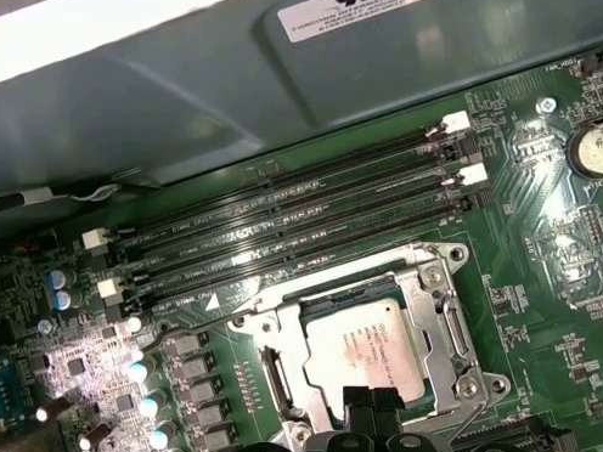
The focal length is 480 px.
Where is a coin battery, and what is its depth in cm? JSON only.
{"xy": [599, 148], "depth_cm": 18.6}
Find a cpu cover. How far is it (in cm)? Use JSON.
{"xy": [451, 320], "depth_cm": 18.8}
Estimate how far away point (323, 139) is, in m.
0.20
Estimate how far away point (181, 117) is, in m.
0.13
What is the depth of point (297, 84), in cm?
12.7
